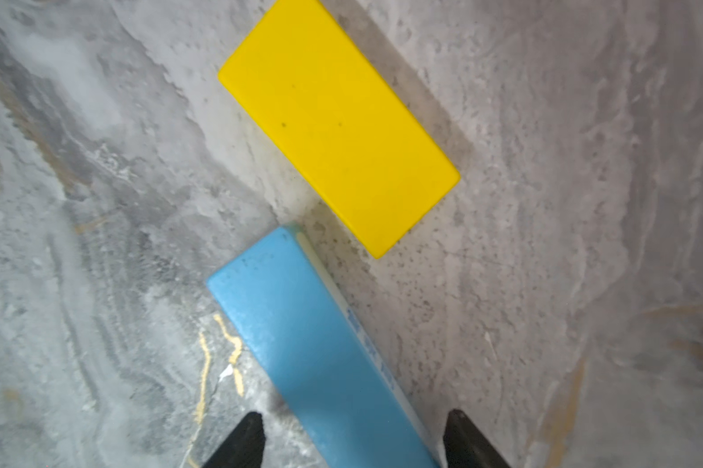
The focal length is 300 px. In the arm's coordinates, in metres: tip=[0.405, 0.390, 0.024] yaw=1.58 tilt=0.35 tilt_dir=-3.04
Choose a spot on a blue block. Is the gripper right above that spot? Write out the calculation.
Blue block: pixel (277, 295)
Spot straight below the gripper: (359, 429)
Error right in the picture ~ -0.022 m
Error up in the picture ~ 0.043 m
Picture right, in the arm's axes = (cos(yaw), sin(yaw)) = (cos(1.58), sin(1.58)) = (-0.009, 1.000)
Picture up, in the arm's axes = (-sin(yaw), cos(yaw)) = (-1.000, -0.009)
Move = error right * picture right + error up * picture up = -0.022 * (-0.009, 1.000) + 0.043 * (-1.000, -0.009) = (-0.043, -0.022) m
Goal = tip + move = (0.405, 0.390) + (-0.043, -0.022) = (0.362, 0.368) m
Distance to move = sqrt((-0.043)**2 + (-0.022)**2) = 0.048 m
Lined up (within 0.02 m)? 0.048 >= 0.02, so no
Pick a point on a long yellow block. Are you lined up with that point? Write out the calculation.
Long yellow block: pixel (298, 74)
Spot straight below the gripper: (359, 429)
Error right in the picture ~ -0.015 m
Error up in the picture ~ 0.095 m
Picture right, in the arm's axes = (cos(yaw), sin(yaw)) = (cos(1.58), sin(1.58)) = (-0.009, 1.000)
Picture up, in the arm's axes = (-sin(yaw), cos(yaw)) = (-1.000, -0.009)
Move = error right * picture right + error up * picture up = -0.015 * (-0.009, 1.000) + 0.095 * (-1.000, -0.009) = (-0.095, -0.016) m
Goal = tip + move = (0.405, 0.390) + (-0.095, -0.016) = (0.310, 0.374) m
Distance to move = sqrt((-0.095)**2 + (-0.016)**2) = 0.096 m
Lined up (within 0.02 m)? 0.096 >= 0.02, so no
